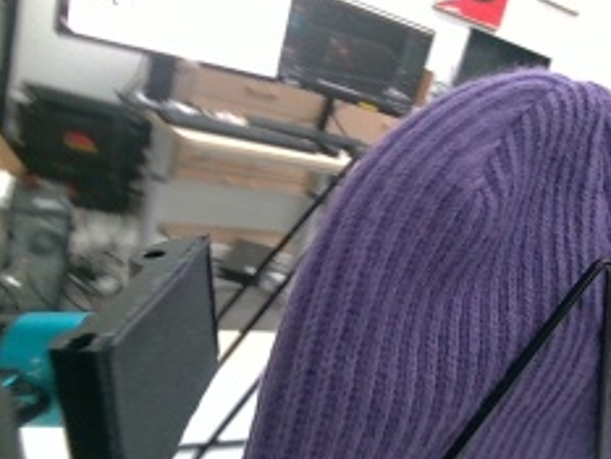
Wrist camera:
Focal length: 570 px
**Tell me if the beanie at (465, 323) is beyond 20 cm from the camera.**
No

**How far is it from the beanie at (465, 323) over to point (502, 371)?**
Approximately 1.8 cm

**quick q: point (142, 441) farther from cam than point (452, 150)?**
No

